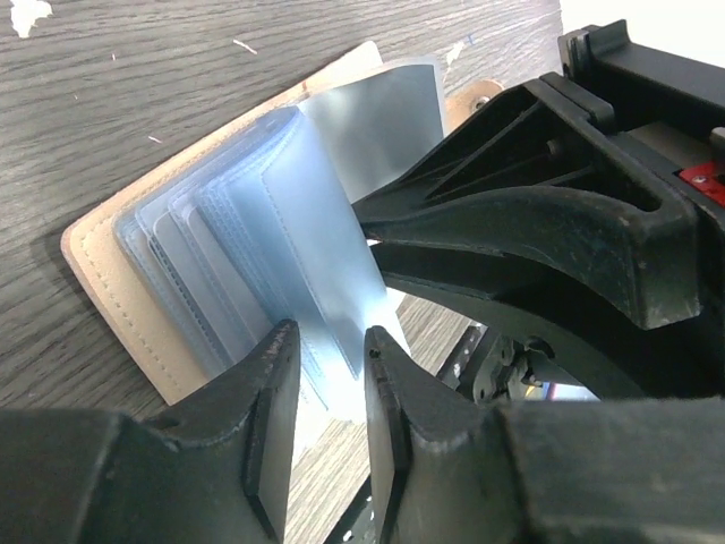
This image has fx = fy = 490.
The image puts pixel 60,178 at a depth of 109 millimetres.
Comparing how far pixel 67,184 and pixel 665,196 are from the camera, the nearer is pixel 665,196.
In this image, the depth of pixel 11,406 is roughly 100 millimetres.
